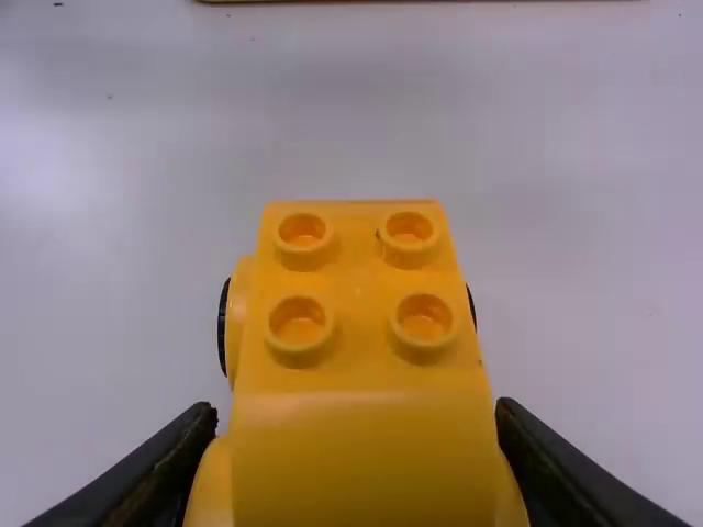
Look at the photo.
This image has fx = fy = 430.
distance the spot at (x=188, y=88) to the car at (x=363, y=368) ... 8.9 inches.
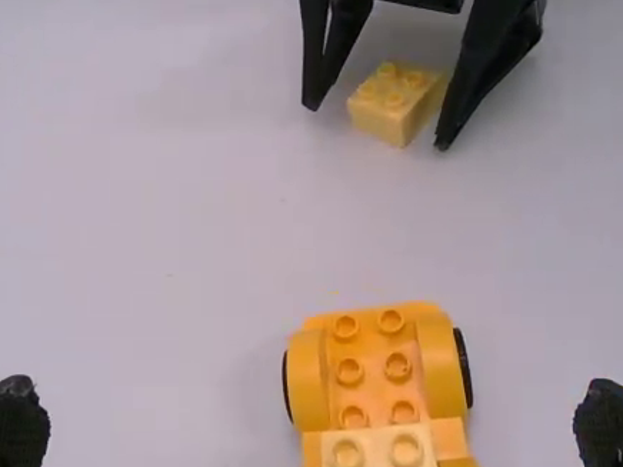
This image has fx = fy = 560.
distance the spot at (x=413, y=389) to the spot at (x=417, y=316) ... 1.0 inches.
